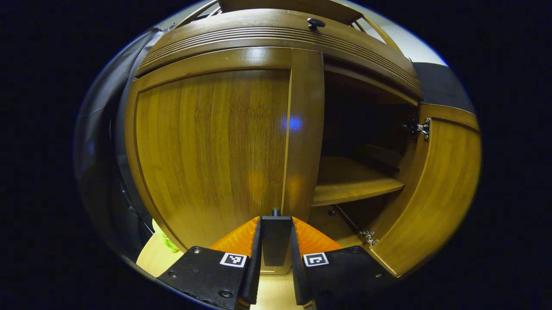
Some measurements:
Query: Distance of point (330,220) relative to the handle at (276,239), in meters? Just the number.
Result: 0.442
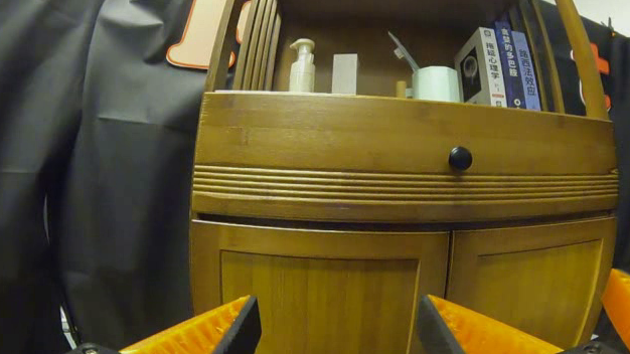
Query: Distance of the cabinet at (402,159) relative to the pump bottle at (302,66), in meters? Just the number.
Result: 0.361
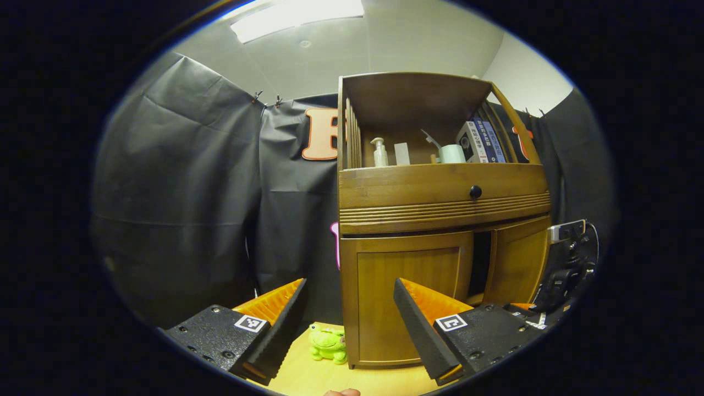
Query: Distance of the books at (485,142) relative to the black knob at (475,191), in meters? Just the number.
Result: 0.373
